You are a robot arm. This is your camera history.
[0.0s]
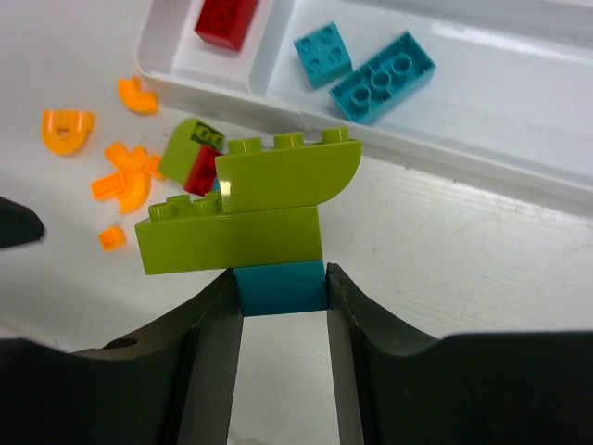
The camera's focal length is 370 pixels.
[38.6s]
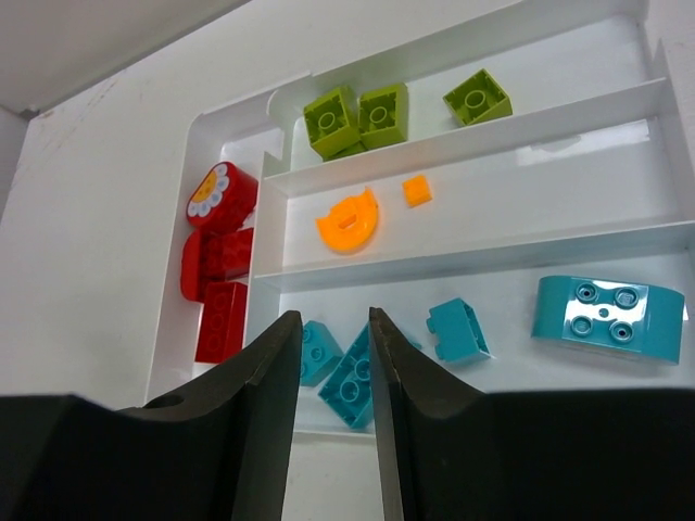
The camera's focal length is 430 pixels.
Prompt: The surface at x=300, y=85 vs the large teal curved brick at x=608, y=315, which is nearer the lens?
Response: The large teal curved brick at x=608, y=315, it seems.

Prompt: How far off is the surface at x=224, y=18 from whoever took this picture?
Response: It's roughly 19.5 inches from the lens.

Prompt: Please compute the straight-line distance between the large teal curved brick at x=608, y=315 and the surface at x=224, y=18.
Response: Best guess: 19.9 inches.

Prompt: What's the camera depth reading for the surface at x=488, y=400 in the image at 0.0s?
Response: That's 1.2 inches.

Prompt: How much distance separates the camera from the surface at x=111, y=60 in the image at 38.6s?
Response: The surface at x=111, y=60 in the image at 38.6s sits about 23.5 inches away.

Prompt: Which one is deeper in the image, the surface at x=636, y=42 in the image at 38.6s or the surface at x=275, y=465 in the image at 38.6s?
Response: Looks like the surface at x=636, y=42 in the image at 38.6s.

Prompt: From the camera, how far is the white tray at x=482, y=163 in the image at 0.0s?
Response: Somewhere near 9.0 inches.

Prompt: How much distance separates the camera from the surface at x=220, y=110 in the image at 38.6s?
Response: 14.9 inches, roughly.

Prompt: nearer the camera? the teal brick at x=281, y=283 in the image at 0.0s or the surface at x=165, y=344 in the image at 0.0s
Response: The surface at x=165, y=344 in the image at 0.0s is nearer.

